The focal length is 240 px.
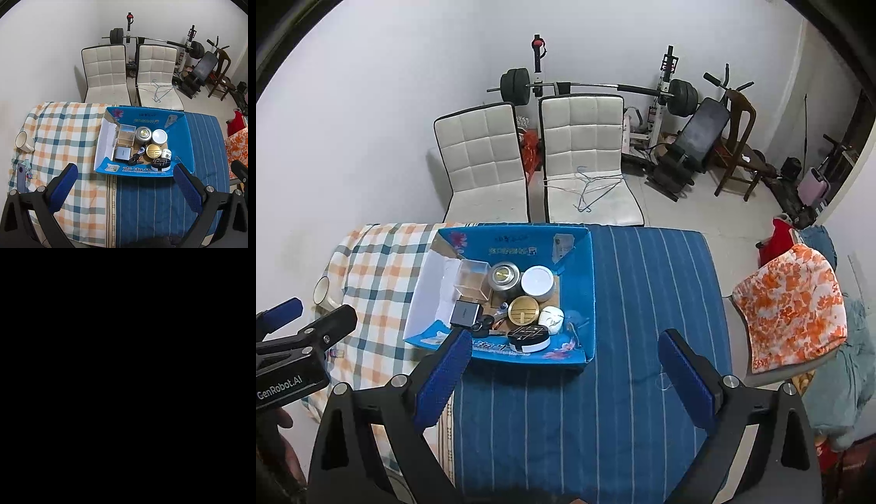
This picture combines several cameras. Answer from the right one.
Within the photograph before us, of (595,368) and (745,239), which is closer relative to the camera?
(595,368)

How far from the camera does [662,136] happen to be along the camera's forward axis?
1.78 meters

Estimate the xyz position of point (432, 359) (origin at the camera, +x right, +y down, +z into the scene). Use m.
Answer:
(-0.053, 0.039, 0.081)

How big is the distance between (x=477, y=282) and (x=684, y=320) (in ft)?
1.52

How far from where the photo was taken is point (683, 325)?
1.500 feet

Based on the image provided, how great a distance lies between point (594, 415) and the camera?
37.4cm

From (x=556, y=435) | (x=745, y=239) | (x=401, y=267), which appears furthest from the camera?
(x=745, y=239)

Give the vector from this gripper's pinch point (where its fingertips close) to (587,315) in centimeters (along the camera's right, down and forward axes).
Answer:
(3.7, 4.7, 25.5)

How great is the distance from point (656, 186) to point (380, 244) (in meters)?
1.79

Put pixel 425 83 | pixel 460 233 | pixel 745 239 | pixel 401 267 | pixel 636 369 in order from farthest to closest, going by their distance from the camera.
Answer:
pixel 745 239, pixel 425 83, pixel 401 267, pixel 460 233, pixel 636 369

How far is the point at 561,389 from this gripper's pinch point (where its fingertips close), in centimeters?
33.8

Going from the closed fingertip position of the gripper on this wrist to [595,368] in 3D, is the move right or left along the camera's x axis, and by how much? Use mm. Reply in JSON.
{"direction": "right", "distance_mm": 60}

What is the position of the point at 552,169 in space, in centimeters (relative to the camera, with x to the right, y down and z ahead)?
(-5.1, -46.9, 112.0)

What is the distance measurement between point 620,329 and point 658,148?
1.86 meters

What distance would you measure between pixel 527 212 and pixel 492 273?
0.60m

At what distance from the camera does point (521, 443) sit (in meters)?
0.34

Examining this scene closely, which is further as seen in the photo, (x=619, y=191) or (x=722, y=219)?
(x=722, y=219)

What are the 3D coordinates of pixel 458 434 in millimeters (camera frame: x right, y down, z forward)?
(-207, 334, 347)

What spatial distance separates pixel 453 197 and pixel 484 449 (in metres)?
1.14

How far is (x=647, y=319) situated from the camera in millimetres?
469

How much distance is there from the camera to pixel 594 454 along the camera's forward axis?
0.33 metres

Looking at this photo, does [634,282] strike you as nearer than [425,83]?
Yes

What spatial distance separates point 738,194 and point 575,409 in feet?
7.53

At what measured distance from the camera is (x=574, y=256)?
48.0cm

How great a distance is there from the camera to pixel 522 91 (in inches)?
54.82

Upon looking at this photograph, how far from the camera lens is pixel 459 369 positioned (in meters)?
0.10

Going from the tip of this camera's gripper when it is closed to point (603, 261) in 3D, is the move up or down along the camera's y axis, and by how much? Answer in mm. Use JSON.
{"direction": "up", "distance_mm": 42}
